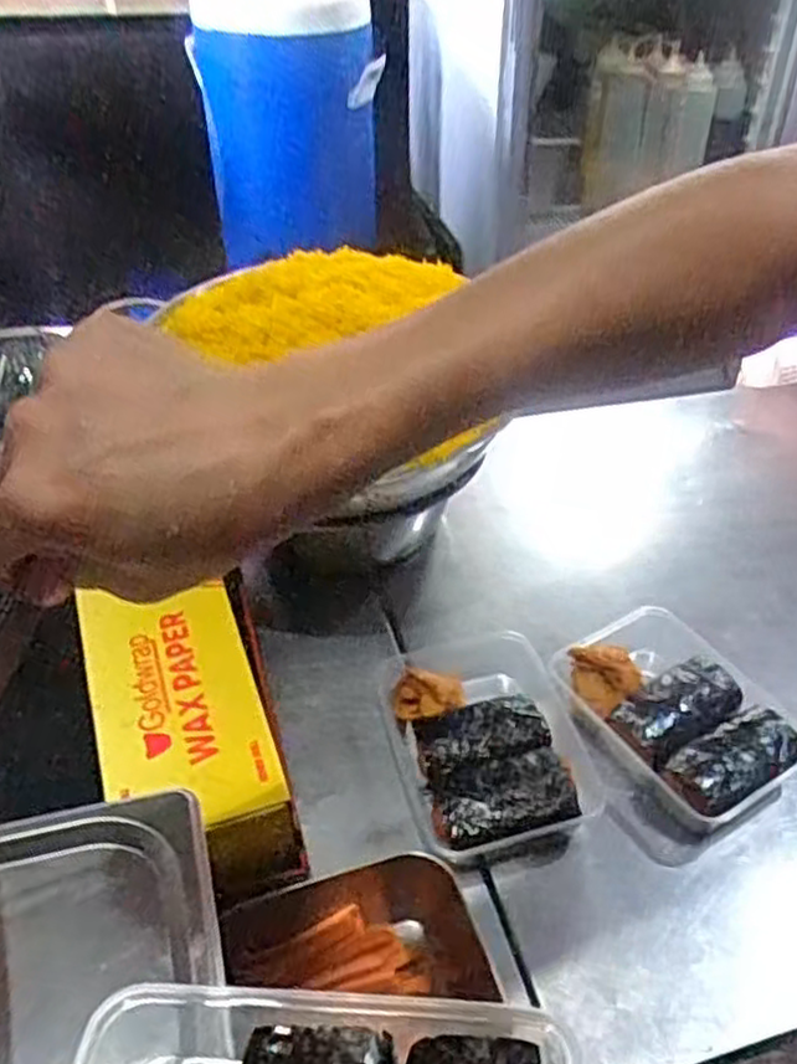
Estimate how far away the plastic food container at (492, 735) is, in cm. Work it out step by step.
Opposite edges: (440, 646), (515, 848)
Actual size ≈ 15.3 cm
Size in the image = sqrt((515 - 440)^2 + (848 - 646)^2) = 215 px
Focal length ≈ 890 px
Depth = focal length * actual size / size in the image = 890 * 15.3 / 215 = 63.3 cm
